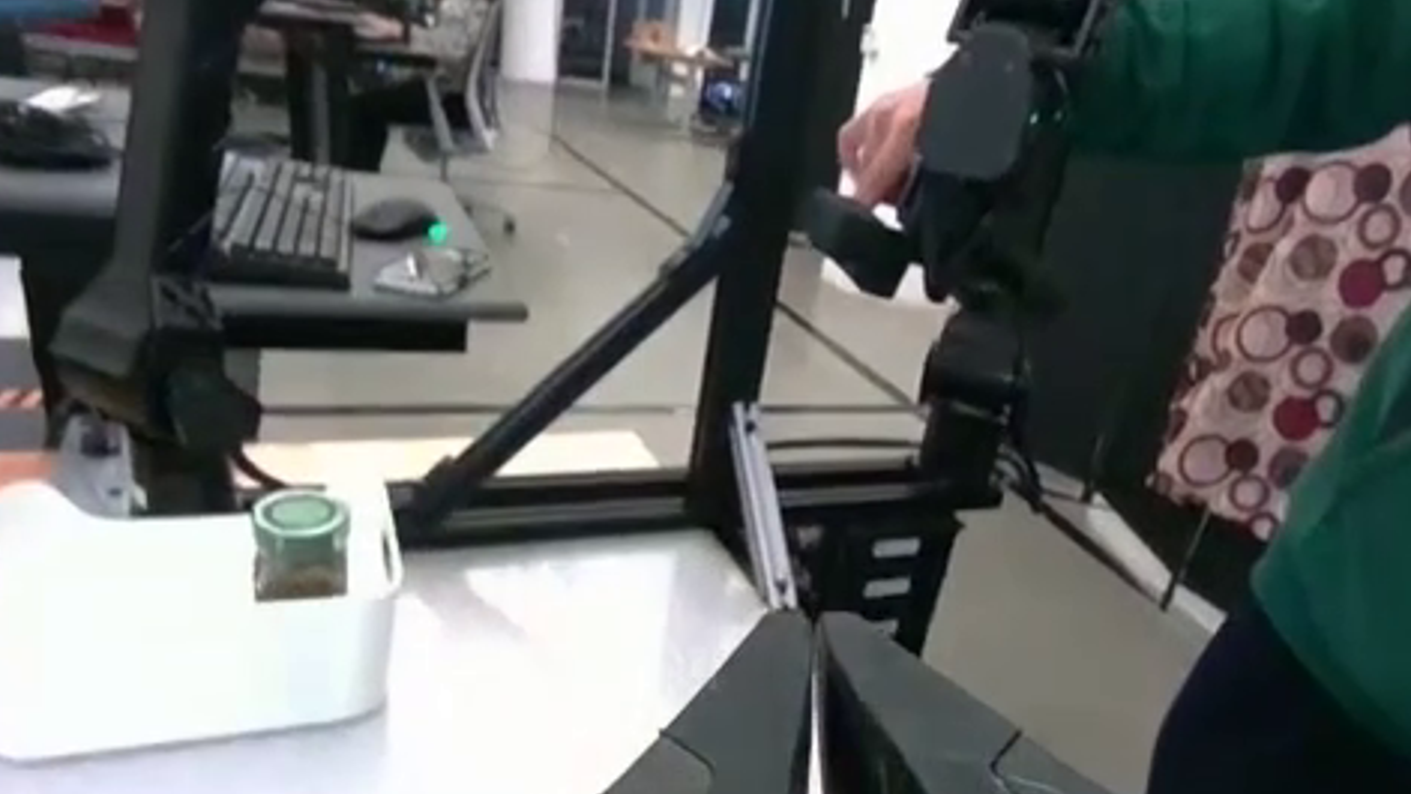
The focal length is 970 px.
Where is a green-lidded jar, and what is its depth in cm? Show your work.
Position in the image: (301, 516)
Edge pixels: (301, 489), (301, 597)
Apparent size = 597 - 489 = 108 px
Physical size ≈ 5.3 cm
Depth = focal length · physical size / apparent size = 970 · 5.3 / 108 = 47.6 cm
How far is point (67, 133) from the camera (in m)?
0.89
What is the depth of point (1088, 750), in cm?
183.1
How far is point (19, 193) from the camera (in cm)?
80.0
